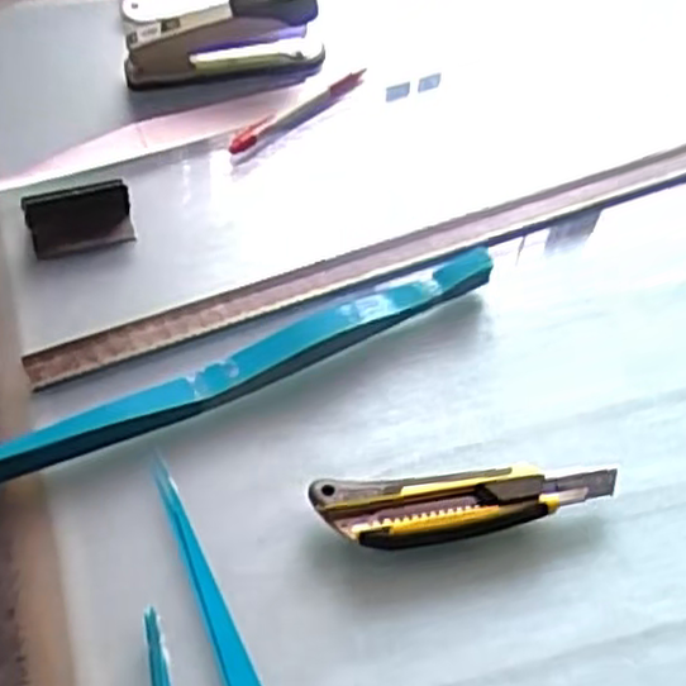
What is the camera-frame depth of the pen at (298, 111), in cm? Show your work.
Opposite edges: (228, 151), (364, 76)
Actual span across the view ≈ 11.3 cm
Span in the image = √((364 − 228)² + (151 − 76)²) = 155 px
Focal length ≈ 930 px
Distance from the camera = focal length × actual span ÷ span in the image = 930 × 11.3 ÷ 155 = 67.8 cm
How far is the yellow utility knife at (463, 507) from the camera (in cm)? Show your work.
Opposite edges: (311, 505), (616, 486)
Actual span across the view ≈ 16.6 cm
Span in the image = √((616 − 311)² + (505 − 486)²) = 306 px
Distance from the camera = focal length × actual span ÷ span in the image = 930 × 16.6 ÷ 306 = 50.5 cm
